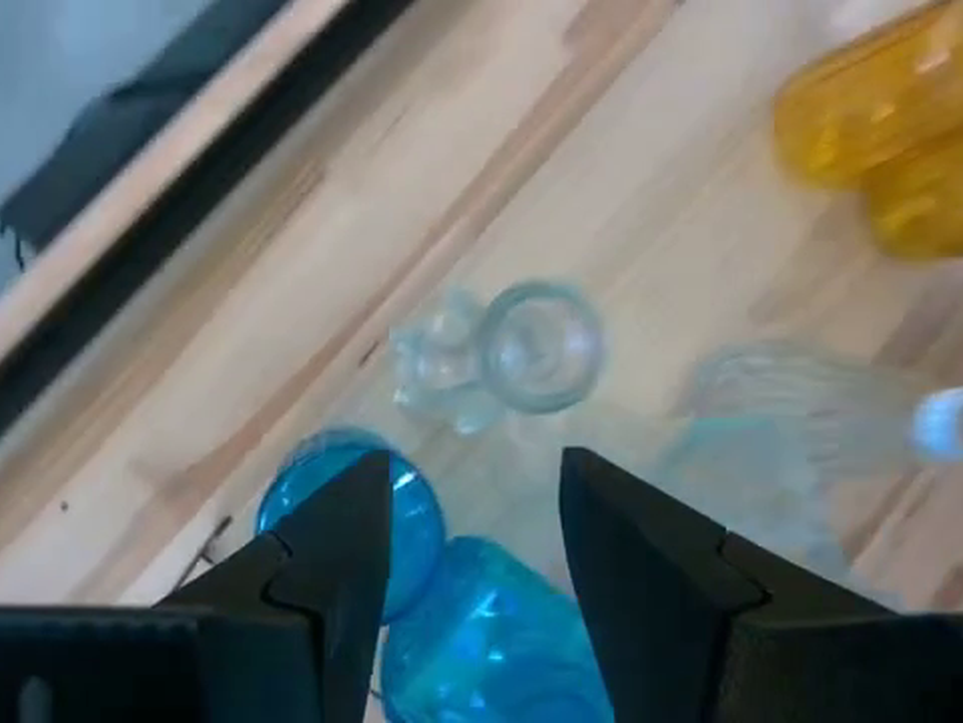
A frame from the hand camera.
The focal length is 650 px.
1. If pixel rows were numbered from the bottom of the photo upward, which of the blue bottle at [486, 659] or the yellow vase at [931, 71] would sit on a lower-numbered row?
The blue bottle.
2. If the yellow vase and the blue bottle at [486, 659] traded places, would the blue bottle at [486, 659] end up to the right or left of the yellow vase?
Right.
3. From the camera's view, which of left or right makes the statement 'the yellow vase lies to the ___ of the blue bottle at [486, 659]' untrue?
Left.
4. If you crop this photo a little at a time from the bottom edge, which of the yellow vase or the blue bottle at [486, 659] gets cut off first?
The blue bottle.
